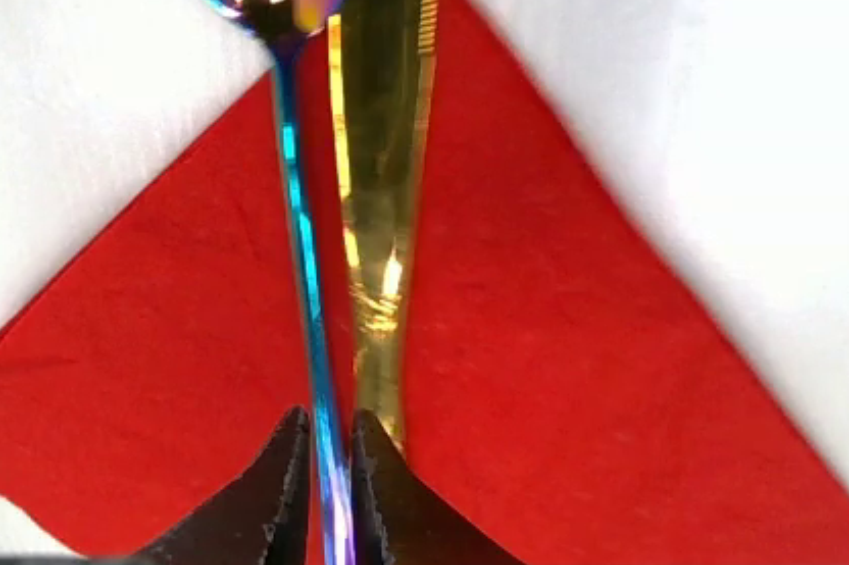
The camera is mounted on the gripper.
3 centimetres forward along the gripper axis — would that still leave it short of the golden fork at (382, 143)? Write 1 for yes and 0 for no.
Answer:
1
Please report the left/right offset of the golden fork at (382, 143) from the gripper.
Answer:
11 millimetres right
